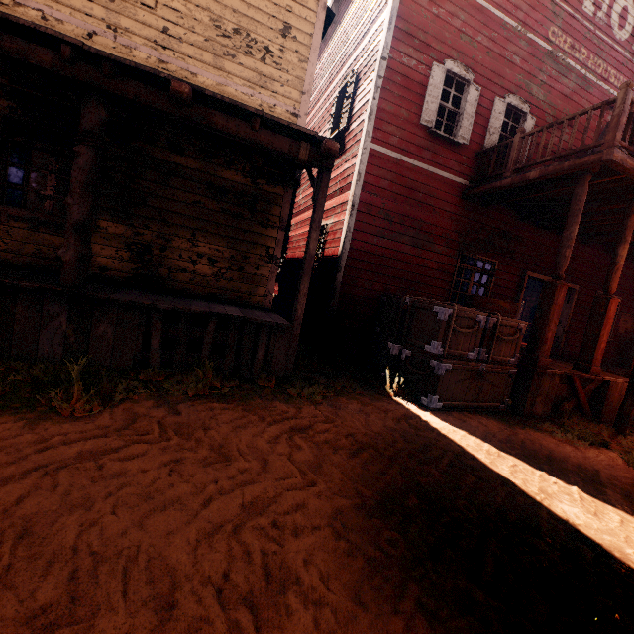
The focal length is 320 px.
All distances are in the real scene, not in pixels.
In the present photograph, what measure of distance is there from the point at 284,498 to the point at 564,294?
634 cm

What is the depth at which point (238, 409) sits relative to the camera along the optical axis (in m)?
3.84

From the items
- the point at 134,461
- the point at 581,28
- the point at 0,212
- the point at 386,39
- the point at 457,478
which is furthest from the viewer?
the point at 581,28

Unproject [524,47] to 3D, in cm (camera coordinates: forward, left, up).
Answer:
(812, -532, 692)

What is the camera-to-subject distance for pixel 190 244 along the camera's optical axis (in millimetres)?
6145

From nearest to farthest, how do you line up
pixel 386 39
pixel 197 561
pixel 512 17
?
pixel 197 561, pixel 386 39, pixel 512 17

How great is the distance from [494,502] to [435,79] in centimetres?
858

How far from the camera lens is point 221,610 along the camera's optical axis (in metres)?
1.57

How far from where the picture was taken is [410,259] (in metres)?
7.98

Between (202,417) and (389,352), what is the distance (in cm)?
416

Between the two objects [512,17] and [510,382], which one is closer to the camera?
[510,382]

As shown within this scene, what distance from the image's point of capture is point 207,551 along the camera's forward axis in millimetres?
1881

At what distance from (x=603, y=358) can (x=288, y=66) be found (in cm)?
1353

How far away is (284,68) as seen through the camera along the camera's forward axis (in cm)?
622

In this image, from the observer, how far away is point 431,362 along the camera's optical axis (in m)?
5.42

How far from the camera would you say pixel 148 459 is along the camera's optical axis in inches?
103

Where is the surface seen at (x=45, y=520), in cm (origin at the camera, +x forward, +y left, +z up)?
(189, 162, -121)

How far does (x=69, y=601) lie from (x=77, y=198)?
4.15 metres

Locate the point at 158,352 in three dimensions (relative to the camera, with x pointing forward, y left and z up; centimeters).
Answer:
(448, 225, -50)

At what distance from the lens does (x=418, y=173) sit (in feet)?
25.2

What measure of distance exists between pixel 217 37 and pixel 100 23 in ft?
6.06

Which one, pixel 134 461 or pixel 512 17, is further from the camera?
pixel 512 17
